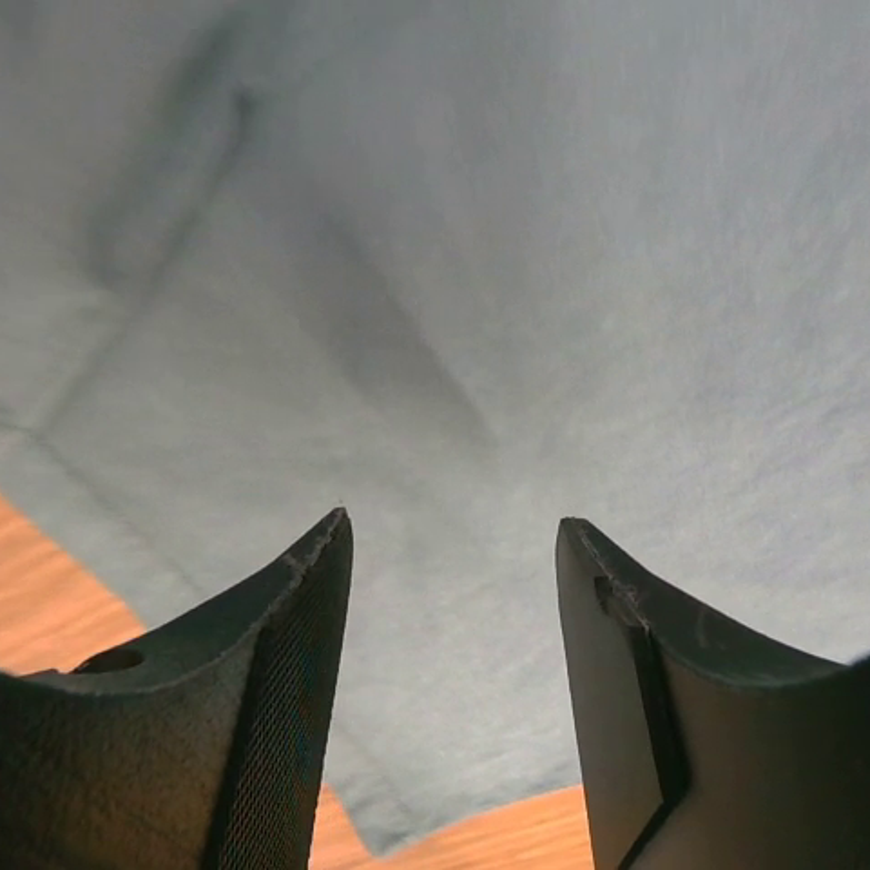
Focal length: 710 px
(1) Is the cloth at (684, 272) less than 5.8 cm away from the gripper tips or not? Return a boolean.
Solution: false
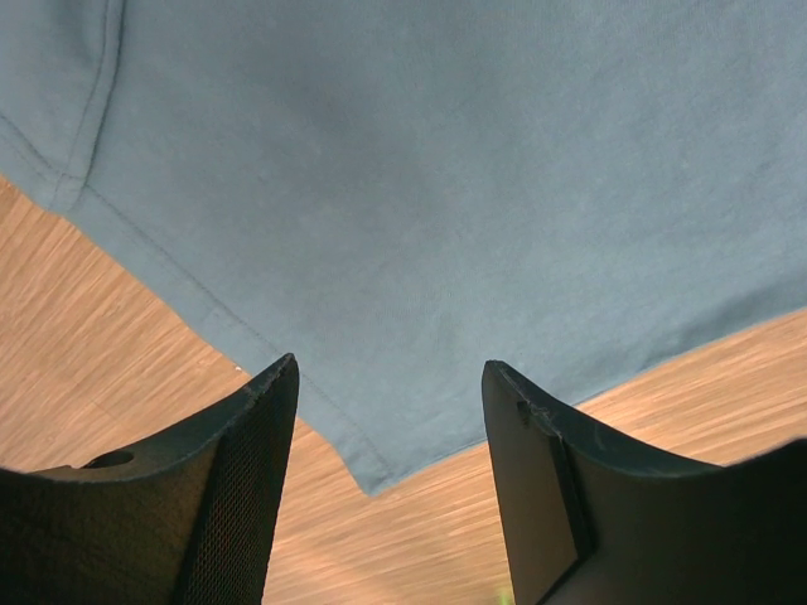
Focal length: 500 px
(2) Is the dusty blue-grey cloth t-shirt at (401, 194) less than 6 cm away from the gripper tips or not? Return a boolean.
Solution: false
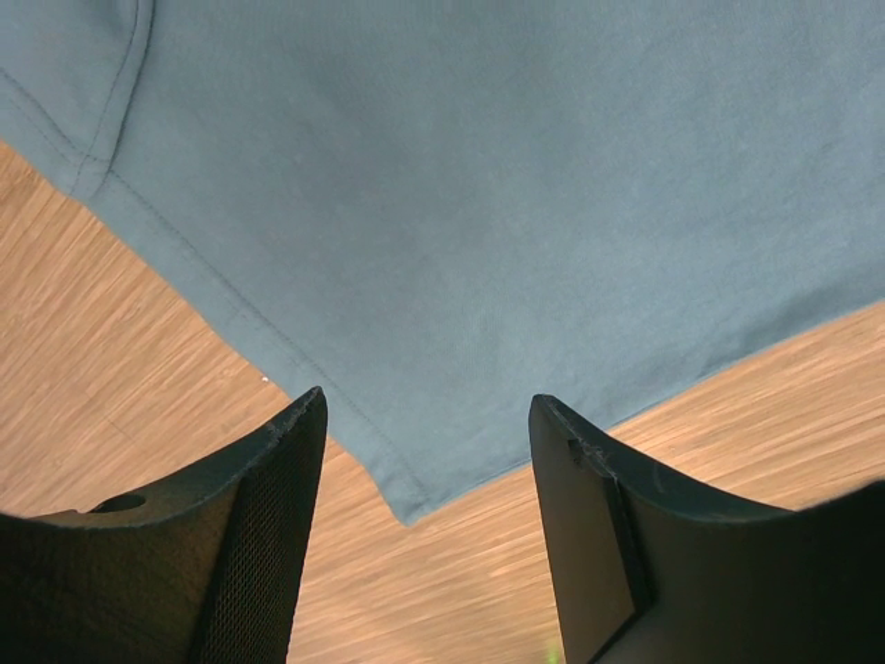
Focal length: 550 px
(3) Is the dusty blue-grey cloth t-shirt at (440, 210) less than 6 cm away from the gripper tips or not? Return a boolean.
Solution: false
